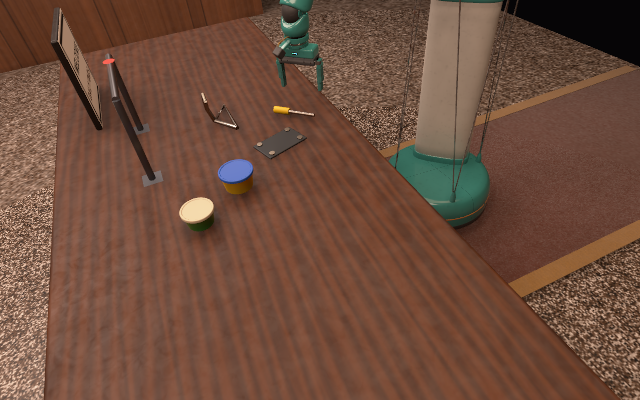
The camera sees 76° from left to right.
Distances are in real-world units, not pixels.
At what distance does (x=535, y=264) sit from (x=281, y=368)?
1.497m

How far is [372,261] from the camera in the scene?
0.999m

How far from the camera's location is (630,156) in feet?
7.761

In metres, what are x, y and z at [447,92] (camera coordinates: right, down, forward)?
(0.584, -0.492, 1.862)

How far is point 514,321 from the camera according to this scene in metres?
0.860

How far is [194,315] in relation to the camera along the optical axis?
92.4 centimetres

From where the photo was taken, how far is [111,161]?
54.25 inches

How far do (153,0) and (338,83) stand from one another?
2.213 metres

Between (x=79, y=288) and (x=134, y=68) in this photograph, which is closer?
(x=79, y=288)

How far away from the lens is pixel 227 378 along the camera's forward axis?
81.4 cm

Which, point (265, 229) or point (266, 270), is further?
point (265, 229)

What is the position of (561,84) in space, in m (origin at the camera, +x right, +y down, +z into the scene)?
(1.800, -0.861, 3.031)

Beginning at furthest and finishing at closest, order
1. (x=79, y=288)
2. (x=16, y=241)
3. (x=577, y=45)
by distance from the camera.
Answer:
1. (x=577, y=45)
2. (x=16, y=241)
3. (x=79, y=288)

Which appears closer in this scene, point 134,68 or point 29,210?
point 134,68

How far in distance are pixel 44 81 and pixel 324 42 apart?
8.460 ft

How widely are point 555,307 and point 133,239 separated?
1.667 meters

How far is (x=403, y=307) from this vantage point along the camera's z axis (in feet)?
2.959

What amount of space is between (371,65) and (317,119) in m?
2.208

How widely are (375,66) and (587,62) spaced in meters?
1.677

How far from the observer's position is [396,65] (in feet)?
11.268

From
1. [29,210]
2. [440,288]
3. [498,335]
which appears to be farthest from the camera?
[29,210]

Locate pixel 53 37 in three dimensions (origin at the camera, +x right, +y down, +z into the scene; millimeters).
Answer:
(-861, -525, 1313)

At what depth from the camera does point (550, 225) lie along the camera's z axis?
203.1cm
